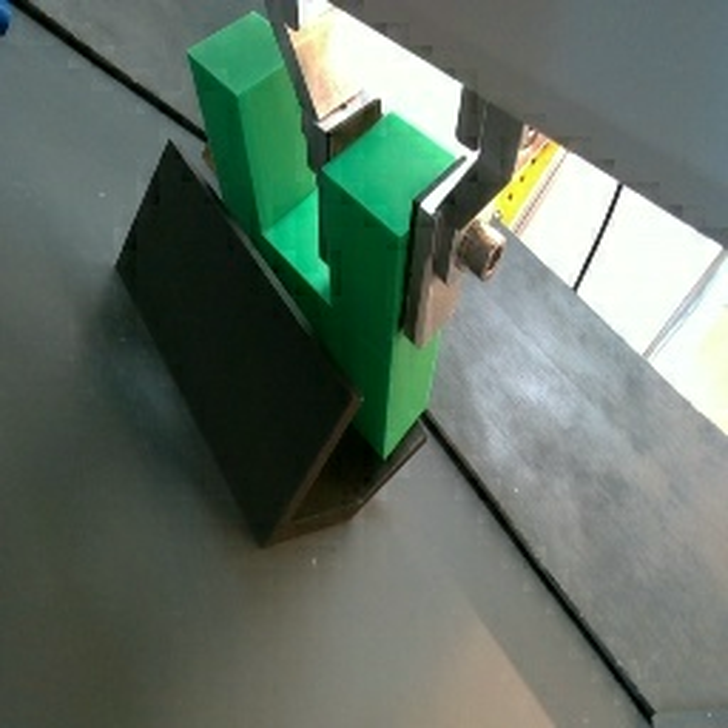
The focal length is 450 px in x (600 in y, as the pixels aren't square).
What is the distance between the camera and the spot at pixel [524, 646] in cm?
about 22.3 cm
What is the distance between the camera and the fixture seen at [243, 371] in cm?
about 15.0 cm
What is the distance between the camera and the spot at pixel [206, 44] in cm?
about 15.7 cm
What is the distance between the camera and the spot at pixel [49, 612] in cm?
about 8.8 cm
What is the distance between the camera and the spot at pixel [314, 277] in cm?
about 17.0 cm
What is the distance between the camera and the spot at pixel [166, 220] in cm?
about 17.7 cm
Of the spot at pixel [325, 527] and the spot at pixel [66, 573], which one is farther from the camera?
the spot at pixel [325, 527]
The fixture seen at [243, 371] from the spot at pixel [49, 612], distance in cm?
about 7.6 cm
